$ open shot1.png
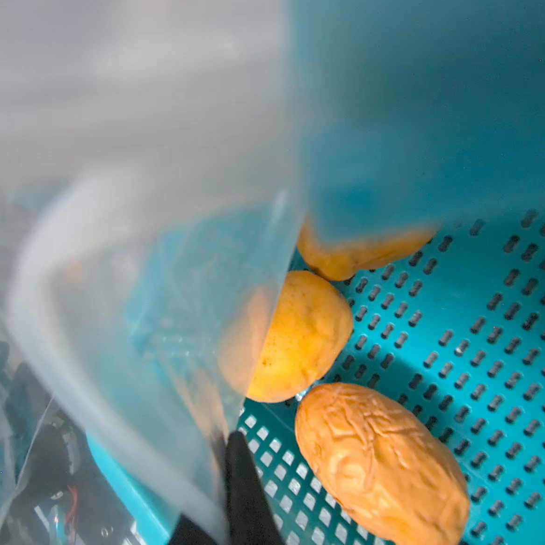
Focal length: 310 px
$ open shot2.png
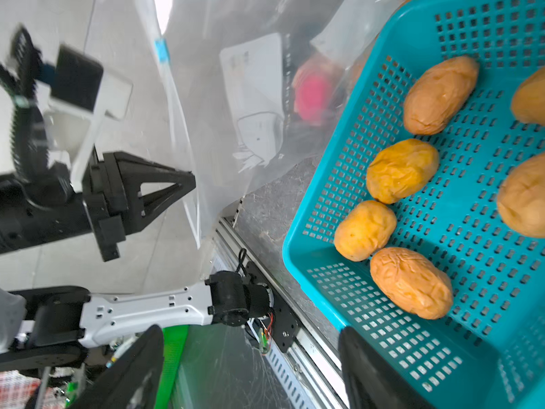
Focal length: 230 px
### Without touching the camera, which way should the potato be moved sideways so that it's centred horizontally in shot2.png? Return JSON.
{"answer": "left"}

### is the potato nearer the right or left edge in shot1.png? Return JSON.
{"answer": "right"}

